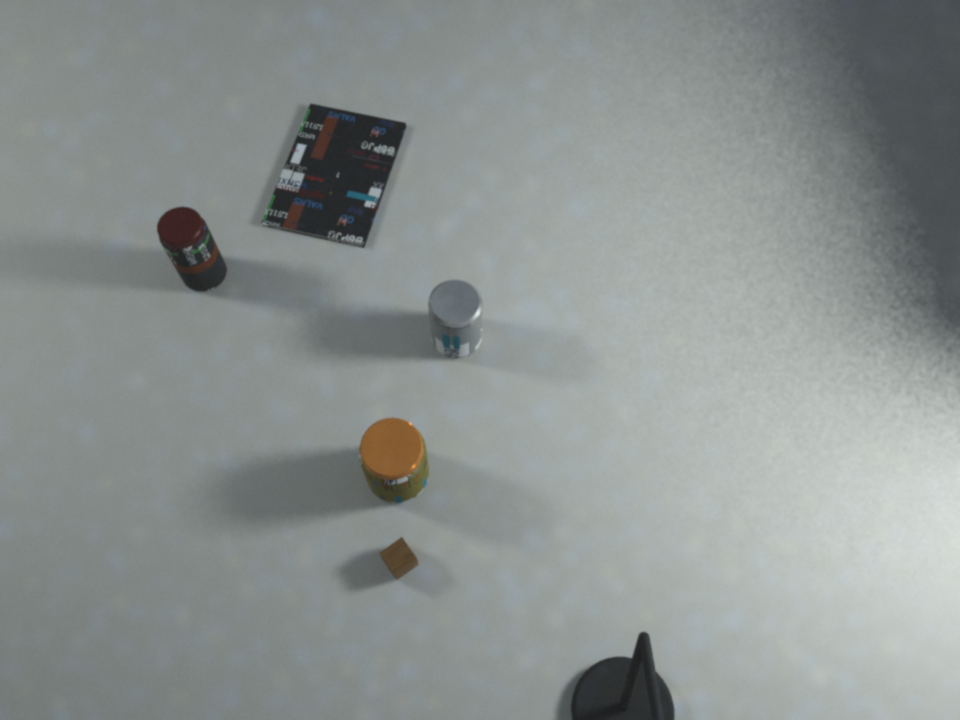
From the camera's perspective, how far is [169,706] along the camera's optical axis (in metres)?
1.114

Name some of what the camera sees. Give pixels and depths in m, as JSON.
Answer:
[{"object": "jar", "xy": [191, 248], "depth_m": 1.251}]

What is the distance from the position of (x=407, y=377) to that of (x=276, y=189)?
0.383 meters

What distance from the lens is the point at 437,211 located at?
1.420 meters

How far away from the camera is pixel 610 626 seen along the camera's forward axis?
115.8cm

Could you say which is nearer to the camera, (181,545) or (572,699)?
(572,699)

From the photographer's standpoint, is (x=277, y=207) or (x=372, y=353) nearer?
(x=372, y=353)

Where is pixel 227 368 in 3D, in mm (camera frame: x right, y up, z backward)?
(-364, -12, -1304)

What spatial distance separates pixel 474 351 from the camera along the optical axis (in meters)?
1.313

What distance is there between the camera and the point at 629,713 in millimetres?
1098

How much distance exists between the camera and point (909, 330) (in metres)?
1.340

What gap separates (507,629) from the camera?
1156 millimetres

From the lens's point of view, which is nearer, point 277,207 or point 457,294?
point 457,294

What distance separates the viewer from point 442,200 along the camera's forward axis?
1.429 metres

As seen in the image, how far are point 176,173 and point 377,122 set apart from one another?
1.088 feet

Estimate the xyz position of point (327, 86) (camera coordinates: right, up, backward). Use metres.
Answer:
(-0.257, 0.460, -1.523)

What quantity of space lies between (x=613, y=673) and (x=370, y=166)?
2.753 feet

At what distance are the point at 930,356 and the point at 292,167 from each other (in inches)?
39.76
